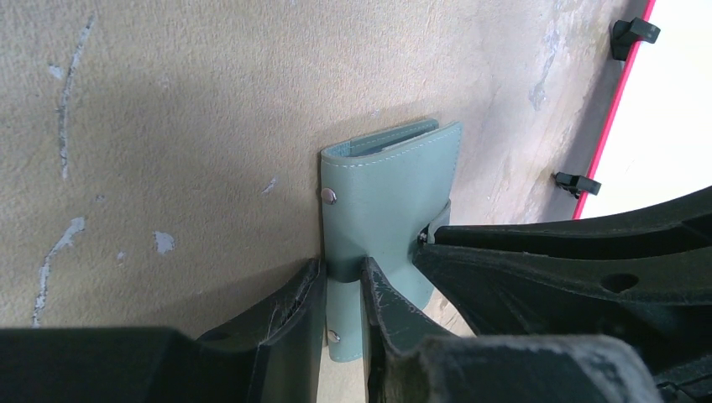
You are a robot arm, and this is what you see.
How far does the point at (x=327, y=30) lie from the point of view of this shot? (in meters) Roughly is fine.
~0.12 m
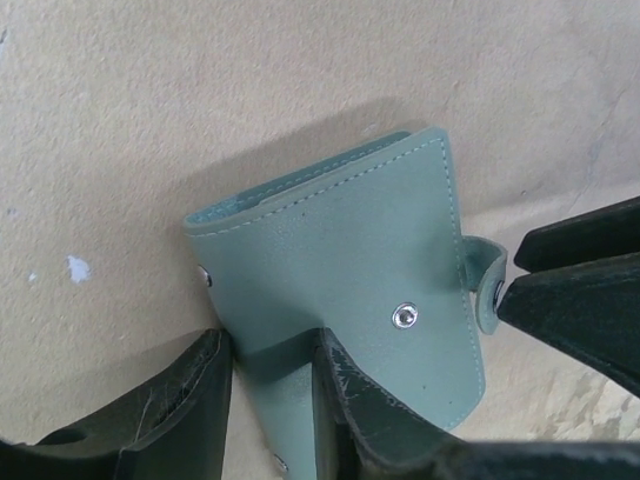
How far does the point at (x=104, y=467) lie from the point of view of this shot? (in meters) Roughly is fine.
~0.05 m
